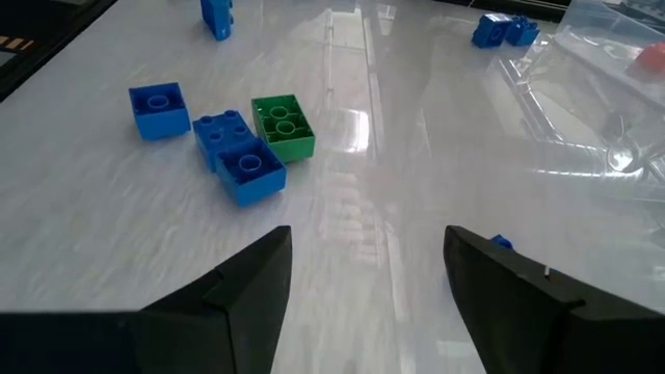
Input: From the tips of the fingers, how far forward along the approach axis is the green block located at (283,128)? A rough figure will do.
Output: 13 cm
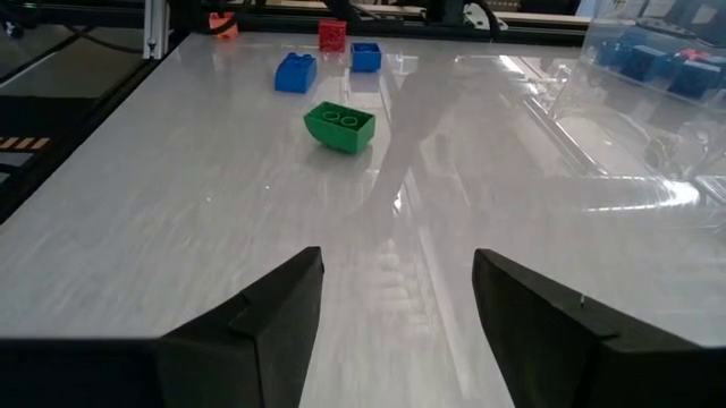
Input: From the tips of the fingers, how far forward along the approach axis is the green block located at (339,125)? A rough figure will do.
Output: 19 cm
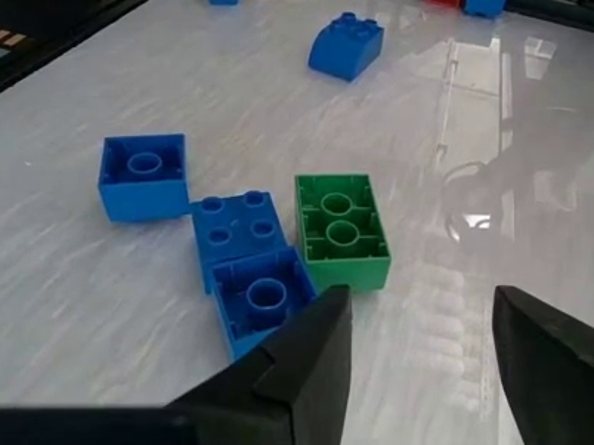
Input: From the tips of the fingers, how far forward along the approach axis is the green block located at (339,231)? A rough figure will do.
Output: 8 cm
